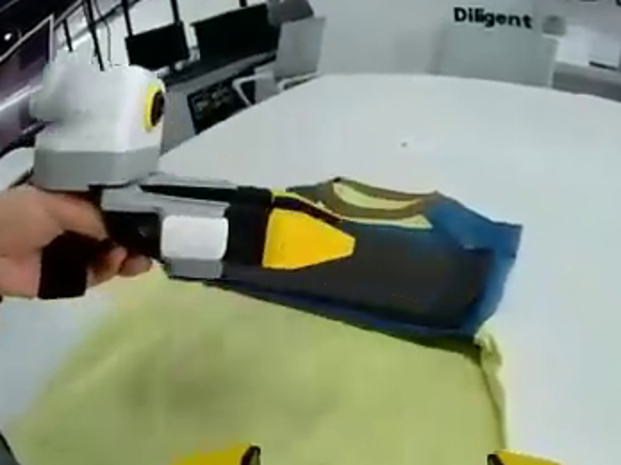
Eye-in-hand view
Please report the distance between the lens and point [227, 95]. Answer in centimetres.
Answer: About 230.3 cm
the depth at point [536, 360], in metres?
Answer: About 0.205 m
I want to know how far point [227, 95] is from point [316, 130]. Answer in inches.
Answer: About 73.9 in
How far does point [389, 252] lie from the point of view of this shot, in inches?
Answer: About 12.7 in
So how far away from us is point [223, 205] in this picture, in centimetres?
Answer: About 19.1 cm
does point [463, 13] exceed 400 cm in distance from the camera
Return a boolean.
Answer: False
